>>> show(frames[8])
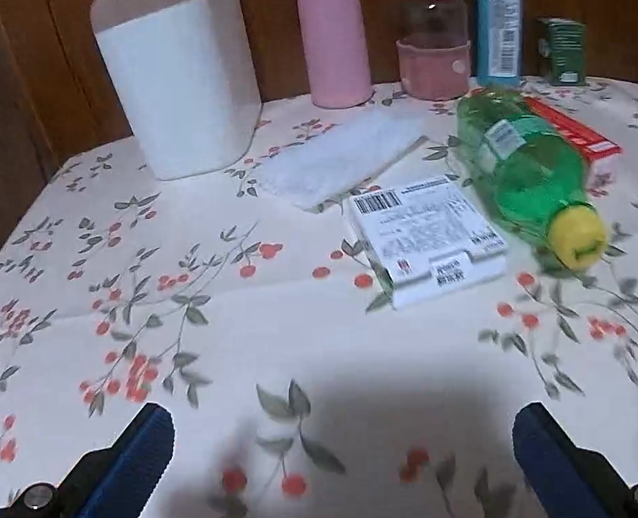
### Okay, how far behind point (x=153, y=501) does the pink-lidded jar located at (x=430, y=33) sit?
0.195 m

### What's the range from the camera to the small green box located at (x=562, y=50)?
0.364 m

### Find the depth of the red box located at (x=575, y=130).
0.263 m

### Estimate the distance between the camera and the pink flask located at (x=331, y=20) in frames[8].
0.348 m

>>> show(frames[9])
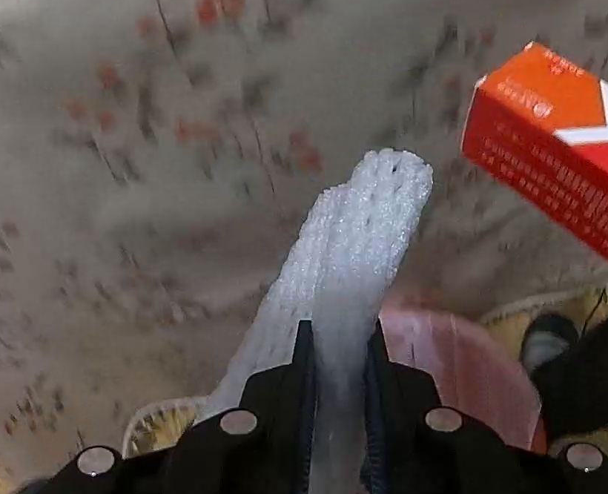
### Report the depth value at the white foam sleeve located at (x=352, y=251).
0.106 m

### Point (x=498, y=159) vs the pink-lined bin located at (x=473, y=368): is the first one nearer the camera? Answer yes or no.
Yes

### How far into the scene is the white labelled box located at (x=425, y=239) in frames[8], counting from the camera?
0.217 m

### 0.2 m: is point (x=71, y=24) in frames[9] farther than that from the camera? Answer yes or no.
No

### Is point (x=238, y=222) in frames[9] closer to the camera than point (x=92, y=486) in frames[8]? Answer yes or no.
No

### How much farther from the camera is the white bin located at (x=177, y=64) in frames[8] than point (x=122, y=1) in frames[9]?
0.148 m

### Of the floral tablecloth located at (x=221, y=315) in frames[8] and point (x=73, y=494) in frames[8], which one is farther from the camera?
The floral tablecloth located at (x=221, y=315) in frames[8]

